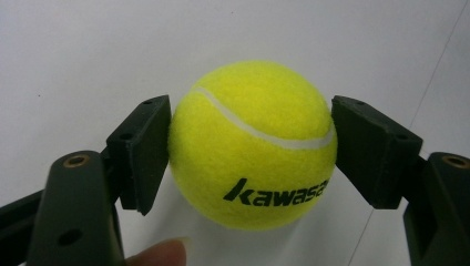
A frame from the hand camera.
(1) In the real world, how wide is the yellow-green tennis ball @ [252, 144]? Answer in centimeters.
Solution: ~5.5 cm.
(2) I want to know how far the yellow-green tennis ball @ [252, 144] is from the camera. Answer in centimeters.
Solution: ~6.2 cm.
